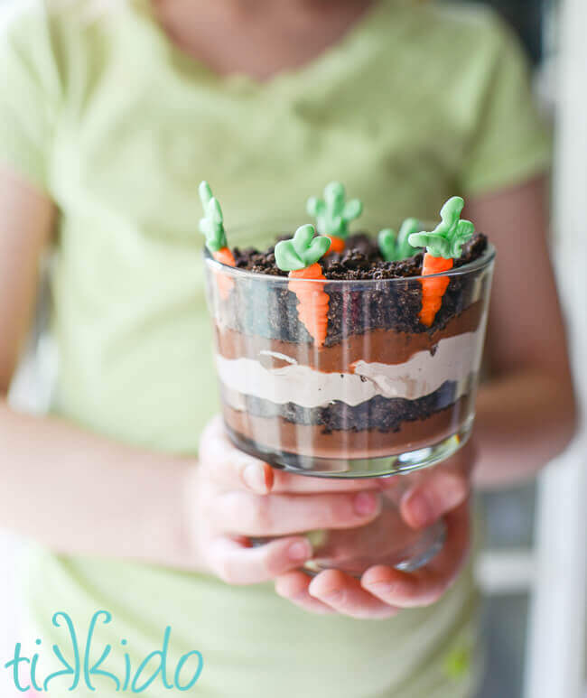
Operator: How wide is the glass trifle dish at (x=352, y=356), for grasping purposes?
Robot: 3.5 in
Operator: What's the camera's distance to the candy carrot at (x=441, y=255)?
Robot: 12.3 in
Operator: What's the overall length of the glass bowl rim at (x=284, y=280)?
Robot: 3.7 in
